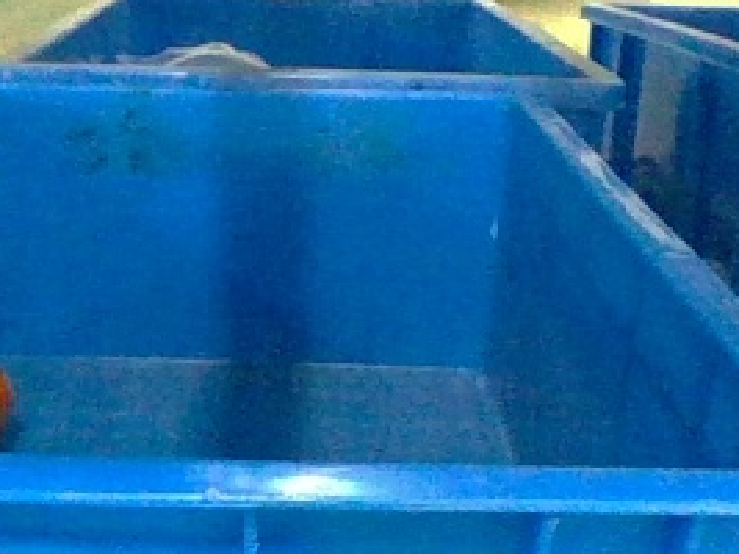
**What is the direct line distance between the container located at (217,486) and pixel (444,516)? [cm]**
4.2 centimeters

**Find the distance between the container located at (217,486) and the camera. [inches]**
7.4 inches

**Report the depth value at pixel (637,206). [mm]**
391 millimeters

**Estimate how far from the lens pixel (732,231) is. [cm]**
73.7 centimeters

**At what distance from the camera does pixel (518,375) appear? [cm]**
54.1 centimeters

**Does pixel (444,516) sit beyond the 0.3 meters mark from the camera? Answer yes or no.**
no

